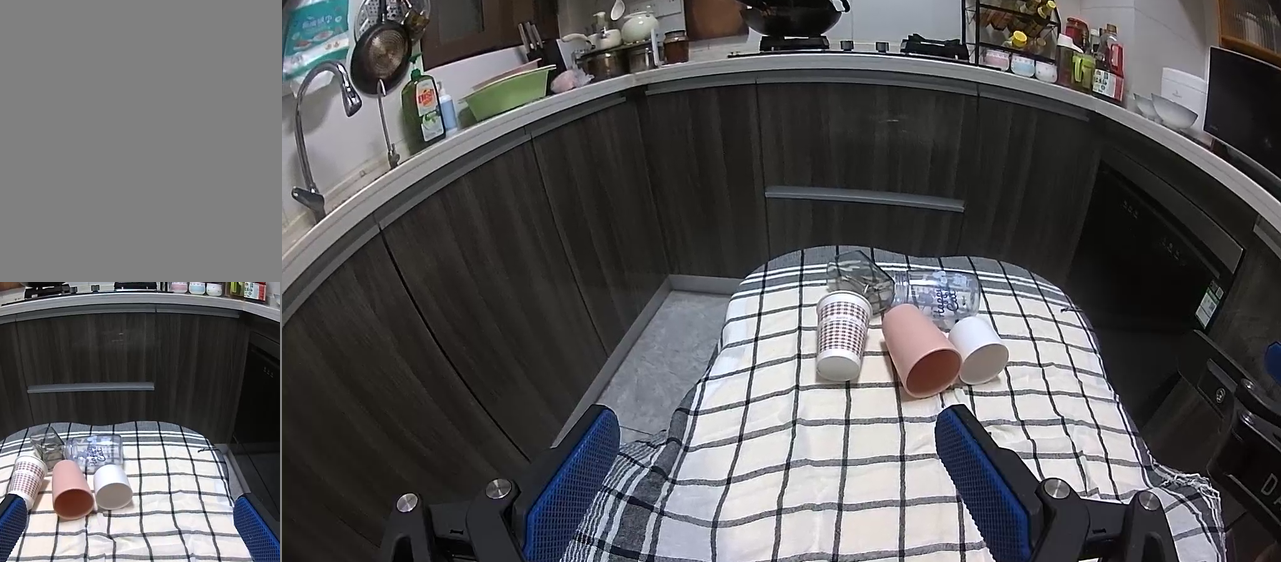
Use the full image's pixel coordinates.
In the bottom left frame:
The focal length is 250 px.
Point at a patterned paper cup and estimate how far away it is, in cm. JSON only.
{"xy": [28, 479], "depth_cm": 43.3}
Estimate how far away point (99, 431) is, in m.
0.668
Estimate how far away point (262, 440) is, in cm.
86.5
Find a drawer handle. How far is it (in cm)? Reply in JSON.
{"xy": [91, 388], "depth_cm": 109.1}
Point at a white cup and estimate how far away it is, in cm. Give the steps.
Location: (112, 486)
Endpoints: (107, 464), (116, 509)
Size in the image = sqrt((116 - 107)**2 + (509 - 464)**2) = 46 px
Physical size ~ 8.4 cm
Depth = focal length * physical size / size in the image = 250 * 8.4 / 46 = 45.7 cm
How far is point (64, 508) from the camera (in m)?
0.423
